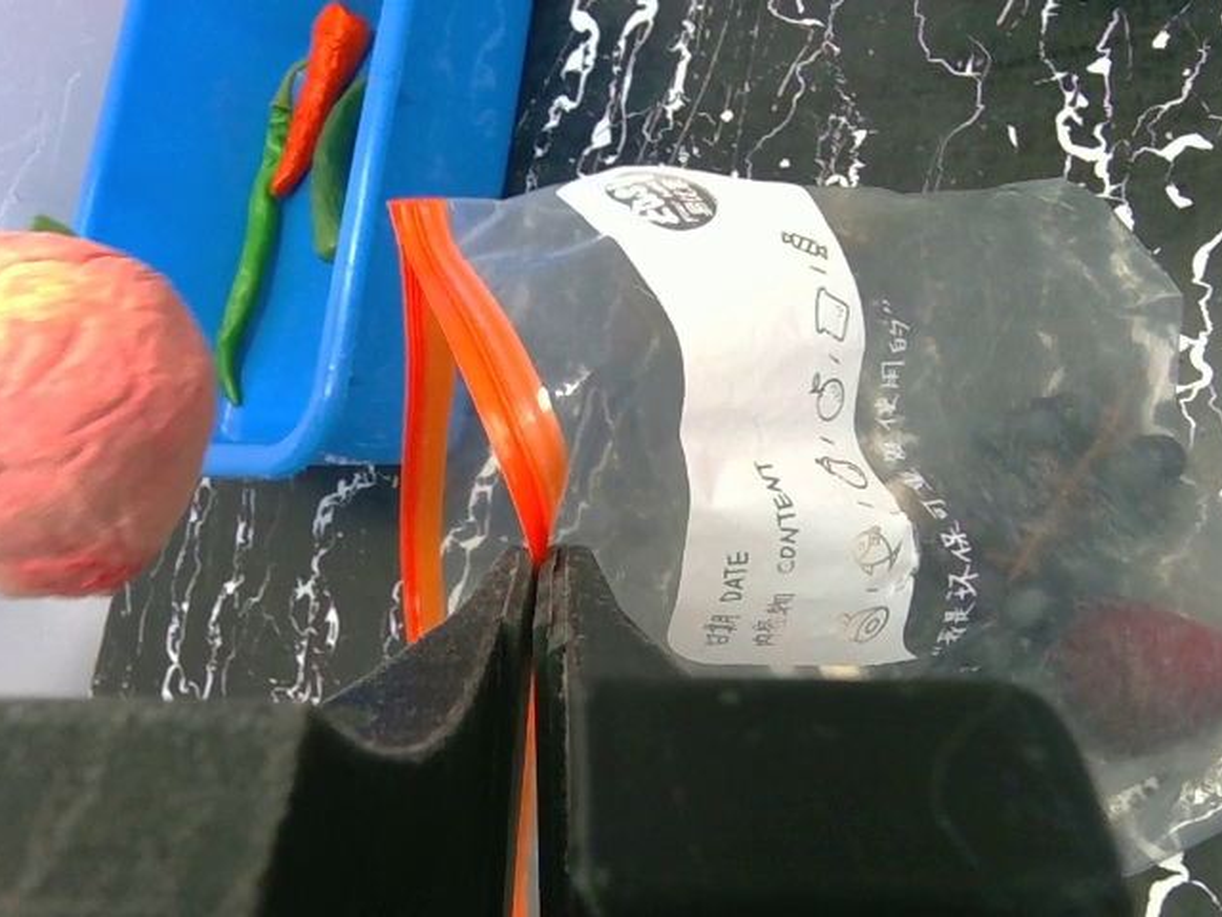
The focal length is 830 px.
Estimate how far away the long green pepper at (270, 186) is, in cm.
65.8
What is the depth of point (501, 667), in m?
0.10
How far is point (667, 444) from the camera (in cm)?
16.2
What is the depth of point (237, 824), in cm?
3.3
